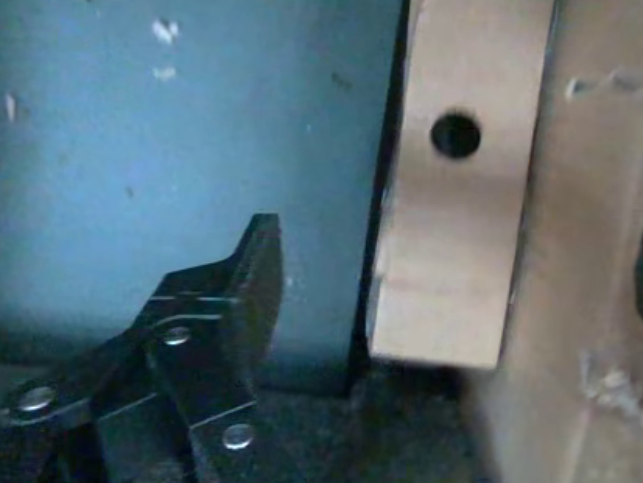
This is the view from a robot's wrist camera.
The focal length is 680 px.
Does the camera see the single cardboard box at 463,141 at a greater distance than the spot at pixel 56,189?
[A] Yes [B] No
[B]

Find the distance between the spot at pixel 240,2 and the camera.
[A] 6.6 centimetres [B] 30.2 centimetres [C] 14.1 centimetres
[B]

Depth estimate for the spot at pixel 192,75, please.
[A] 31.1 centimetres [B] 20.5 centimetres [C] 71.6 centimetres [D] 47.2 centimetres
[A]

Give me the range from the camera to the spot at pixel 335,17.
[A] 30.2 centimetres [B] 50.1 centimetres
[A]

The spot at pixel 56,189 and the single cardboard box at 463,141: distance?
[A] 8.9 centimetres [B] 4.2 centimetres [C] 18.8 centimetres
[C]

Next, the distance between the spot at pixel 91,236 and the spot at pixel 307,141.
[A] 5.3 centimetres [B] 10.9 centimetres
[B]

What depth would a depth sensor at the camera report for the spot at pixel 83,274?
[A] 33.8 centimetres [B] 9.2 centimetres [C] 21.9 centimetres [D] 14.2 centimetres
[A]

